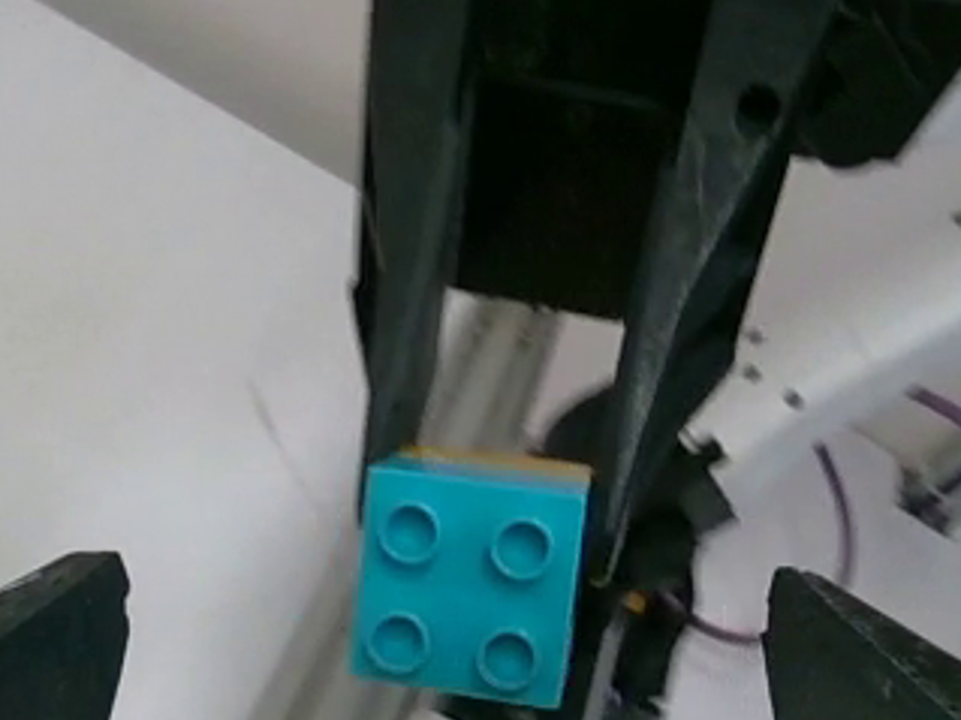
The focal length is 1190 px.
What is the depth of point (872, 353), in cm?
50.1
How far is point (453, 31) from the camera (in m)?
0.195
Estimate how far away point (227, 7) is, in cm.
80.3
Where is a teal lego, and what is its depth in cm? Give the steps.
Position in the image: (477, 576)
Edge pixels: (361, 564), (576, 588)
Apparent span = √((576 - 361)² + (588 - 564)²) = 216 px
True span ≈ 3.1 cm
Distance = focal length · true span / apparent span = 1190 · 3.1 / 216 = 17.1 cm
